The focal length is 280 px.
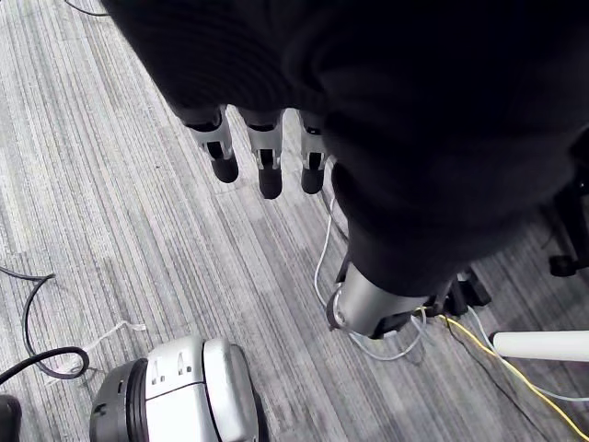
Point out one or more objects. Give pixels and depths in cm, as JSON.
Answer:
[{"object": "striped floor", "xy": [119, 202], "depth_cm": 56.7}]

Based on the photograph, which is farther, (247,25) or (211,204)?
(211,204)

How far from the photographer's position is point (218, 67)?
2.44 inches

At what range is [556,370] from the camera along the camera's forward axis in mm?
714

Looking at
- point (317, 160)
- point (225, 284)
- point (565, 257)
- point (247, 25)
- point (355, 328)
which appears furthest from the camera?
point (565, 257)

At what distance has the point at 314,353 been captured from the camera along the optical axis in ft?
1.81

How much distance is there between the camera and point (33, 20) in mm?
647

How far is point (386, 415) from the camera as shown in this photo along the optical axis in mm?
549

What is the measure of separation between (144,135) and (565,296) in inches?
47.76

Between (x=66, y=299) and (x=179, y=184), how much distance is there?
290 millimetres

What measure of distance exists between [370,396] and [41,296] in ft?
2.05

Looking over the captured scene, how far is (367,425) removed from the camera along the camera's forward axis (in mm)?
533

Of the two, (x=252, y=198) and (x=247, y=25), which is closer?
(x=247, y=25)

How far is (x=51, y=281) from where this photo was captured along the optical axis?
0.49 meters

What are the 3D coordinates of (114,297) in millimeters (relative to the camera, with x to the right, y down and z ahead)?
(-338, 119, 504)

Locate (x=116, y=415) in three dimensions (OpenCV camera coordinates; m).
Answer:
(-0.116, 0.115, 0.175)

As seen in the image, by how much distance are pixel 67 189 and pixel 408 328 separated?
0.77 meters

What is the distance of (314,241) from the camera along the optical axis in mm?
645
